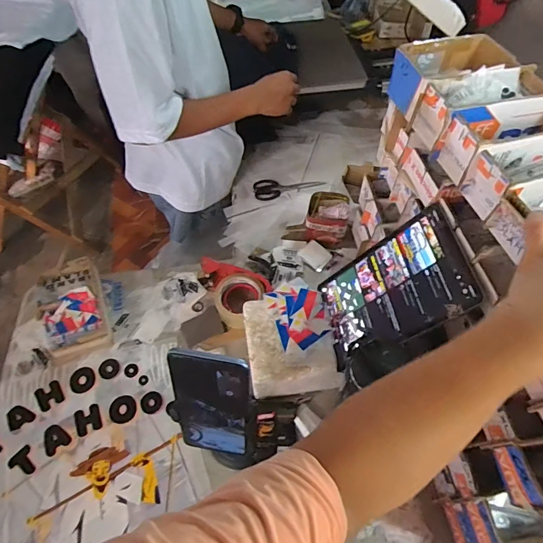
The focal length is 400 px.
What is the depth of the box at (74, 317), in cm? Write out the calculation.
Edge pixels: (60, 268), (82, 356)
Real size across the line of sight ≈ 17.3 cm
Apparent size = √((82 - 60)² + (356 - 268)²) = 91 px
Distance = focal length · real size / apparent size = 400 · 17.3 / 91 = 76.0 cm
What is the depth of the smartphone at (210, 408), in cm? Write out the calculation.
Edge pixels: (210, 352), (210, 450)
Real size across the line of sight ≈ 9.8 cm
Apparent size = 450 - 352 = 98 px
Distance = focal length · real size / apparent size = 400 · 9.8 / 98 = 40.0 cm
